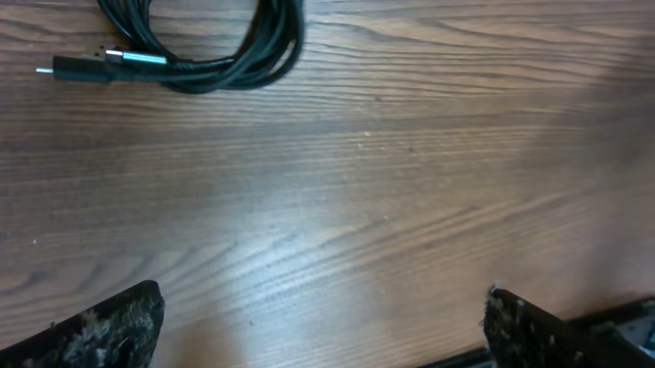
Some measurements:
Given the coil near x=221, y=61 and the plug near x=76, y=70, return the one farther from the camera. The coil.
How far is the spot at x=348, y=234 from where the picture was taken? 11.5 inches.
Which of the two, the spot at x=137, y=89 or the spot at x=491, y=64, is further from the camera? The spot at x=491, y=64.
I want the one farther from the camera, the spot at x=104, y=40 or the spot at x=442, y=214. The spot at x=442, y=214.
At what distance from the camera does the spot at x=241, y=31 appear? 8.3 inches.
